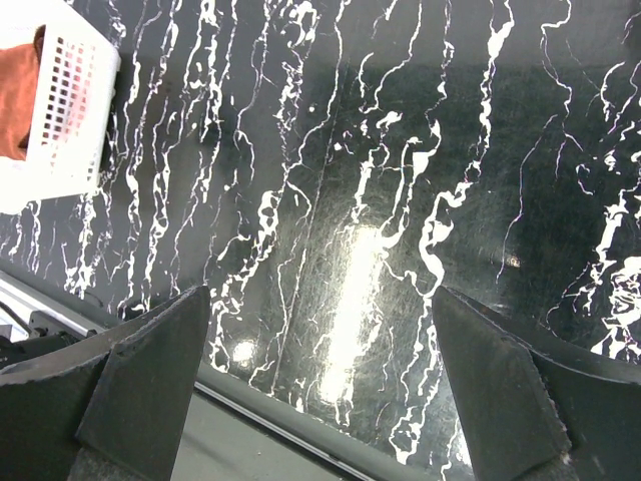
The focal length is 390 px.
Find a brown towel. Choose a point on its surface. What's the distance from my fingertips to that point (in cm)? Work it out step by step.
Where the fingertips would meet: pixel (319, 296), depth: about 14.9 cm
Brown towel: pixel (18, 60), depth: about 51.4 cm
Forward = object depth - fingertip depth = 51.4 - 14.9 = 36.5 cm
Right of the fingertips: about -40.4 cm
Down from the fingertips: about -26.3 cm
Total distance = sqrt(forward^2 + right^2 + down^2) = sqrt(36.5^2 + (-40.4)^2 + (-26.3)^2) = 60.5 cm
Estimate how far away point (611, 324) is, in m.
0.269
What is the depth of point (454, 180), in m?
0.319
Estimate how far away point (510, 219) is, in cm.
30.0
